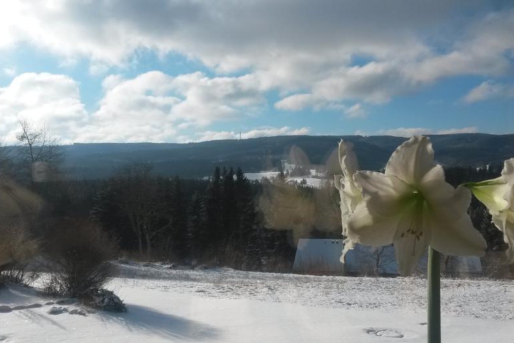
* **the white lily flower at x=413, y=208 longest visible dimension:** 0.170 m
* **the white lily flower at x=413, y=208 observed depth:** 0.765 m
